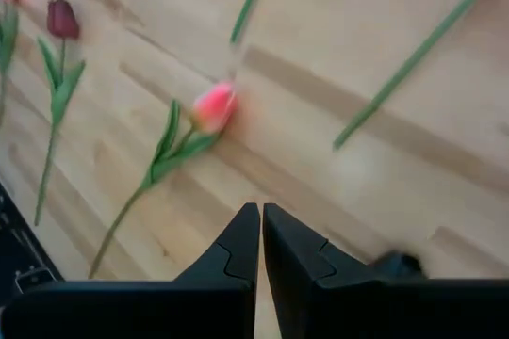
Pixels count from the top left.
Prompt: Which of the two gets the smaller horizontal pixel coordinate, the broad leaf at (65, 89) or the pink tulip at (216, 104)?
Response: the broad leaf

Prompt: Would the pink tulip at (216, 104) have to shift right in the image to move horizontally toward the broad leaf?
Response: no

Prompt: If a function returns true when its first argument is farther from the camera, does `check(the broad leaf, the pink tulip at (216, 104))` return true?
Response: yes

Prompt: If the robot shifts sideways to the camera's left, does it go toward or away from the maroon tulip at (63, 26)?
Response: toward

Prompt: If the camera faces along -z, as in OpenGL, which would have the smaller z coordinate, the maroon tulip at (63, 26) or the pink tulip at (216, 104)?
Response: the maroon tulip

